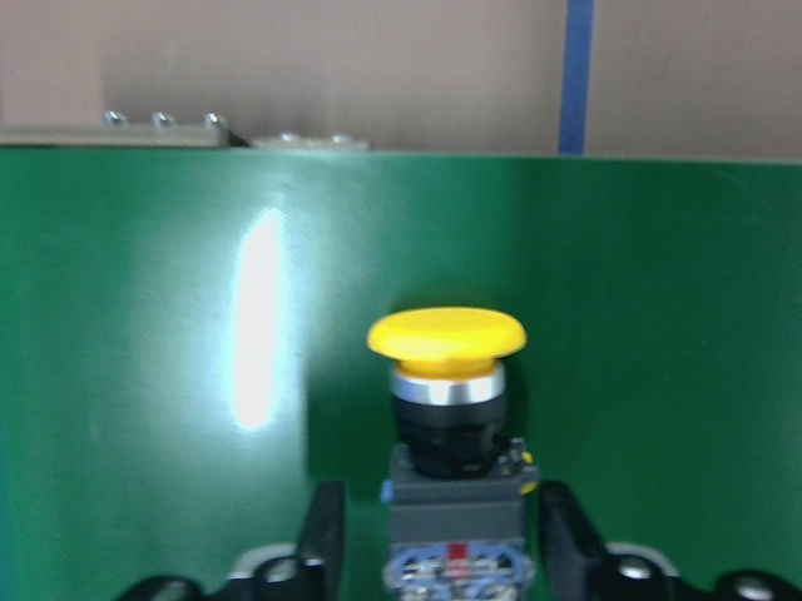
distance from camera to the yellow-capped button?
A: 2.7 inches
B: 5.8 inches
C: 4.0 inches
B
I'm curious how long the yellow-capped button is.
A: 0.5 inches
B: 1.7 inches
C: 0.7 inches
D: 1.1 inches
B
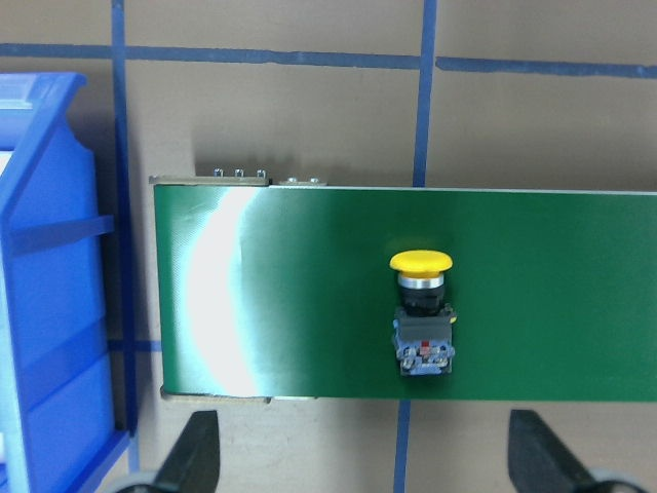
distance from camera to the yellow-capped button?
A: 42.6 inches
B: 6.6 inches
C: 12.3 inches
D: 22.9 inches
C
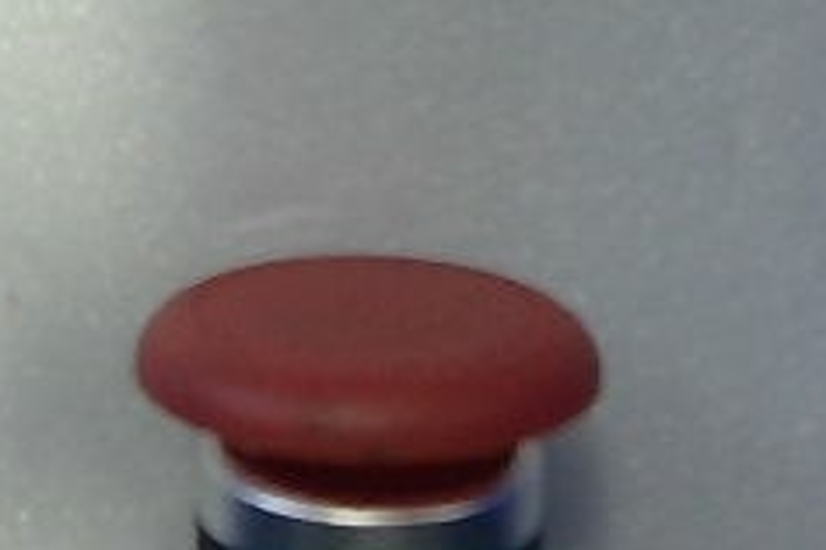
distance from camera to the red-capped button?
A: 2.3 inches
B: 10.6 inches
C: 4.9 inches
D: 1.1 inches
C
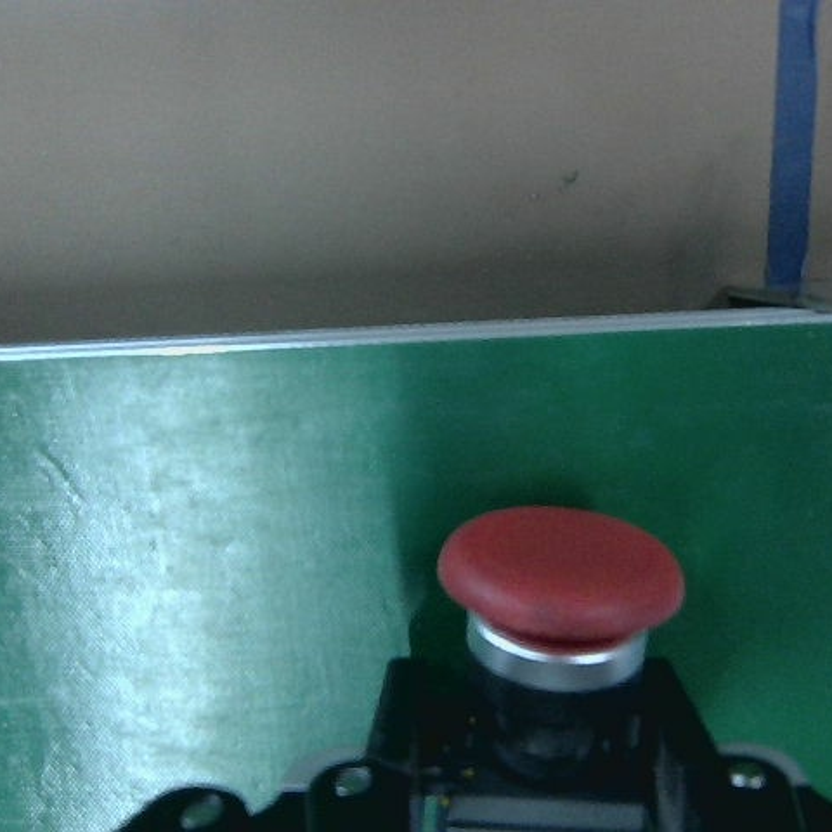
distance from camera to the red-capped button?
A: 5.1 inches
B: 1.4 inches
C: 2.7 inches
A
